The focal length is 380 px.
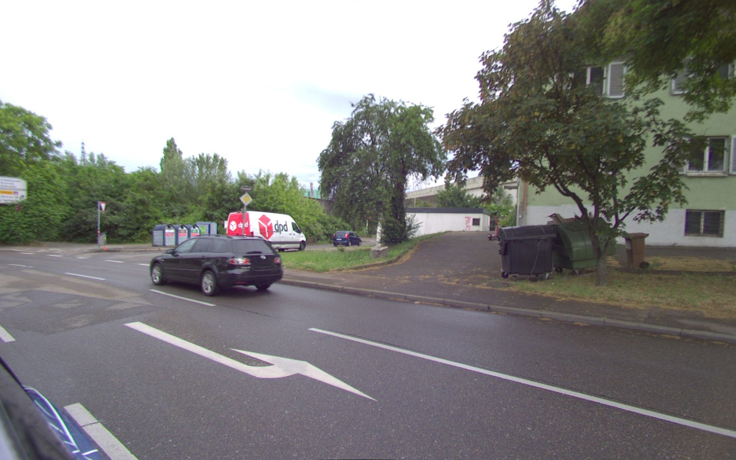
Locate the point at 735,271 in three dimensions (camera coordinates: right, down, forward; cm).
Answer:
(854, 96, 876)

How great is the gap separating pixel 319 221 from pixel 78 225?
24495 millimetres

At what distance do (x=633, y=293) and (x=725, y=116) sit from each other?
402 inches

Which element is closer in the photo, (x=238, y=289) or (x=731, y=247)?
(x=238, y=289)

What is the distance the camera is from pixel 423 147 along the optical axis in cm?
1613

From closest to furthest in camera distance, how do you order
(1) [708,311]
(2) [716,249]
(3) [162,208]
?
1. (1) [708,311]
2. (2) [716,249]
3. (3) [162,208]

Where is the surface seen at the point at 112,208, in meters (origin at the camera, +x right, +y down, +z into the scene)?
(-24.00, -1.87, 36.80)

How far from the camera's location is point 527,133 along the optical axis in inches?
302

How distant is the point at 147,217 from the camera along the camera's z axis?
35096 millimetres

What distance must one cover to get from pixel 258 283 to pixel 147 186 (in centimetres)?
3468

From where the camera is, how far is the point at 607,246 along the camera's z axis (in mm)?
8989

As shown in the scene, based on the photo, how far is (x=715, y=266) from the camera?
9.81 meters

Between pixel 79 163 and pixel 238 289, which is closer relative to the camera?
pixel 238 289

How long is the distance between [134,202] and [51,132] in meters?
7.84

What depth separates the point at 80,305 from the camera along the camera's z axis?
7.86 metres

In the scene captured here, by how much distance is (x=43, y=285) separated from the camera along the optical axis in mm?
10647

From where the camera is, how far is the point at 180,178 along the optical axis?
44.0 metres

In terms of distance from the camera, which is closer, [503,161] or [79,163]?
[503,161]

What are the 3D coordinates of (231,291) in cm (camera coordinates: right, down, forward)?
(-293, 138, 858)

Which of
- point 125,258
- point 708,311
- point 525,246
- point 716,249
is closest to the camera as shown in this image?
point 708,311

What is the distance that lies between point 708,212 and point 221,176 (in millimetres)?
41477

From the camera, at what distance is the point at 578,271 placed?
32.8ft

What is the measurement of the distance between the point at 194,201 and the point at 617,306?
4393 centimetres
